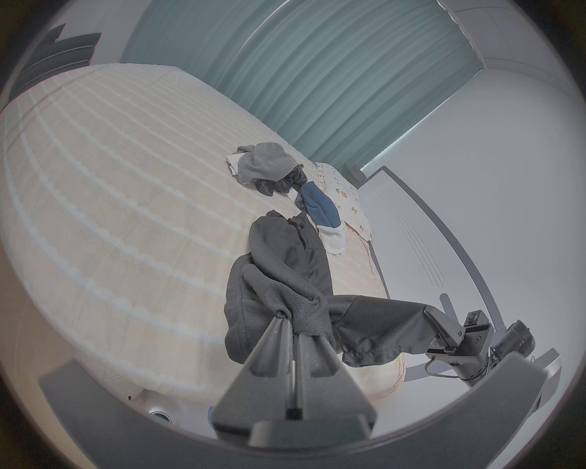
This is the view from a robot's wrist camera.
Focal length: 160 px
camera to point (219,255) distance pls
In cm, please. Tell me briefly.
Along the camera's viewing axis, point (219,255) is 28 cm out.
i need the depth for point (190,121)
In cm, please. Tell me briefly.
Along the camera's viewing axis, point (190,121) is 45 cm out.
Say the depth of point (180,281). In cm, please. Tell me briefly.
The camera sees point (180,281) at a depth of 21 cm.
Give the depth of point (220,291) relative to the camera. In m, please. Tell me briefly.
Seen from the camera, point (220,291) lies at a depth of 0.25 m.
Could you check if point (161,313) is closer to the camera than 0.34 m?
Yes
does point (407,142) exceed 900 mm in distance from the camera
Yes
